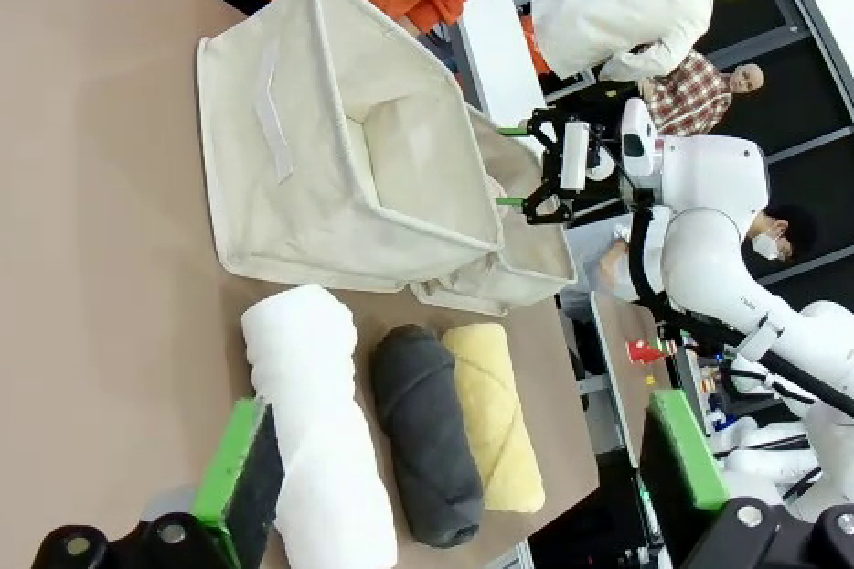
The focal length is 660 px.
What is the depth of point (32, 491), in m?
0.288
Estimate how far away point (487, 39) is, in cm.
158.4
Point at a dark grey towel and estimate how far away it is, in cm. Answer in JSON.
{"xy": [427, 430], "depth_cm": 58.2}
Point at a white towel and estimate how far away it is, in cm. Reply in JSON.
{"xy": [317, 445], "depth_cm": 43.0}
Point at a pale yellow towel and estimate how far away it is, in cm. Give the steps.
Position in the image: (494, 410)
Edges: (472, 325), (517, 513)
Apparent size = √((517 − 472)² + (513 − 325)²) = 193 px
True size ≈ 22.1 cm
Depth = focal length × true size / apparent size = 660 × 22.1 / 193 = 75.6 cm
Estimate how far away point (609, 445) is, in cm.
219.1
